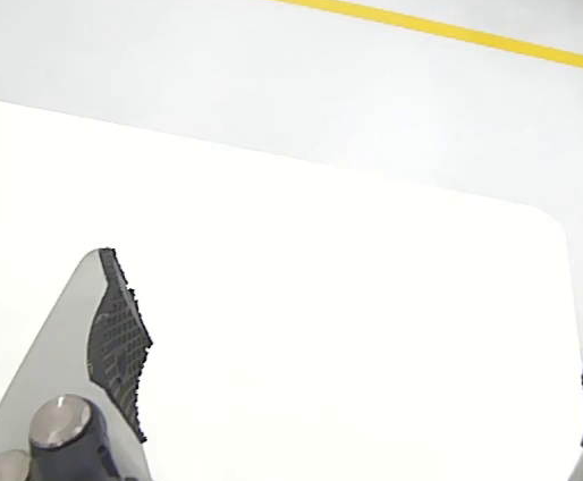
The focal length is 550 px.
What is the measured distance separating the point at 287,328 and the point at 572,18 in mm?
2142

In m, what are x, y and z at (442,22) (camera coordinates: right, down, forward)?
(0.520, -0.788, 1.897)

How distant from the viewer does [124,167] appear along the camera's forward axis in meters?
0.460

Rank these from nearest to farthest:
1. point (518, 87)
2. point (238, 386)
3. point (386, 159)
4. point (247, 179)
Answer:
point (238, 386) → point (247, 179) → point (386, 159) → point (518, 87)

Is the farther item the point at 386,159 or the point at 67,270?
the point at 386,159

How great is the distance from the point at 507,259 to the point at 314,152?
1.104 metres

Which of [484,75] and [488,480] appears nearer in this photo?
[488,480]

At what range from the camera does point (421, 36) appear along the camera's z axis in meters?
1.826

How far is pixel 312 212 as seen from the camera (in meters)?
0.428

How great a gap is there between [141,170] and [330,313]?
0.195 metres

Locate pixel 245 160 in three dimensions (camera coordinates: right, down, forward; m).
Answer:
(-0.041, -0.064, 0.462)

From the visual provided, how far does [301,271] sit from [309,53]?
1.484 m

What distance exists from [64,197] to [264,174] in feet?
0.474

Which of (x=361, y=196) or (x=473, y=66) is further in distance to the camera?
(x=473, y=66)

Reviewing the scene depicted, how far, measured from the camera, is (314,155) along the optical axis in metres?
1.456

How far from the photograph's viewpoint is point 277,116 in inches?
61.09

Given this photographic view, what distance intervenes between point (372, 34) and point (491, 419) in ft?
5.617

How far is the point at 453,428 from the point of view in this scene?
1.041 ft

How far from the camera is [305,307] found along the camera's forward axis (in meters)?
0.374

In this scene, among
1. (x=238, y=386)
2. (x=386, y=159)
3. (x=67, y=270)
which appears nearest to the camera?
(x=238, y=386)

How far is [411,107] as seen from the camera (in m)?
1.583

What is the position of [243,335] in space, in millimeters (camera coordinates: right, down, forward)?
(-33, 61, 363)

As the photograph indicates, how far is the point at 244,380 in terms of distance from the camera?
1.124 feet
